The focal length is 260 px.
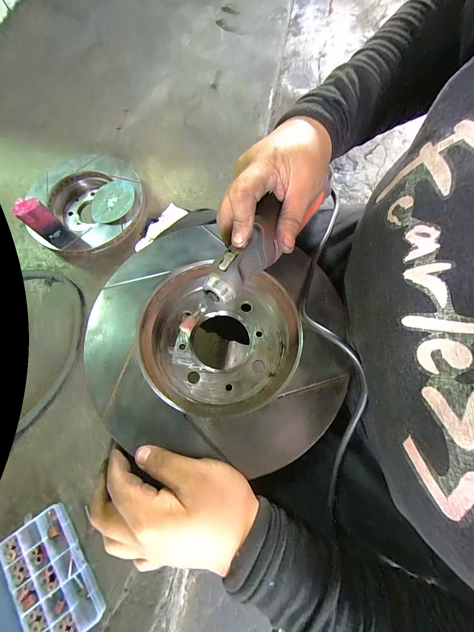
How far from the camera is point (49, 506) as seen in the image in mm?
417

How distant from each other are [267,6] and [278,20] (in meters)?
0.058

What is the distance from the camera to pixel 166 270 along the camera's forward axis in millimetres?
277

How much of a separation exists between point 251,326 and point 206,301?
9.9cm

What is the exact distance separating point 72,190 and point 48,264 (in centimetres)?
18.5

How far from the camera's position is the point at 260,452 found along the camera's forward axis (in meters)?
0.216

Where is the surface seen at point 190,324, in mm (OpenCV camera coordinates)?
(-36, 7, 200)

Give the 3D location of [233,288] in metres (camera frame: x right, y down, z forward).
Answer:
(-0.003, -0.023, 0.210)

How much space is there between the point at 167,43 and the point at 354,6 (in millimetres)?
1129

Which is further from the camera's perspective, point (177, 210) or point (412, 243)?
point (177, 210)

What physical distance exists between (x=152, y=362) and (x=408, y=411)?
0.212 m

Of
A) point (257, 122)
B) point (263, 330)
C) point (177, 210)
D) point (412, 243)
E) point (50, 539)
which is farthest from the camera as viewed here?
point (257, 122)

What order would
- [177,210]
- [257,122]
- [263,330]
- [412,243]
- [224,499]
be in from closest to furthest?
[412,243] < [224,499] < [263,330] < [177,210] < [257,122]

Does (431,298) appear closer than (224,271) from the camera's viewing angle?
Yes

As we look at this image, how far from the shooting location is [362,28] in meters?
1.124

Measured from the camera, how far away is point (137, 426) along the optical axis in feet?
0.723

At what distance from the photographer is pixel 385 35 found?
22.0cm

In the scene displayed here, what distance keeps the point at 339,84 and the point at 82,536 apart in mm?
657

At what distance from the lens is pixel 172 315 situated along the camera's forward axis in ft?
0.982

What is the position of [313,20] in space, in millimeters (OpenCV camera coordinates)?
(347, -1336, 1167)

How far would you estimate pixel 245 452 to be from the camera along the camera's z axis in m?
0.216

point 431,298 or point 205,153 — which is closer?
point 431,298

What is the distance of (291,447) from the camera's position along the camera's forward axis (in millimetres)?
217
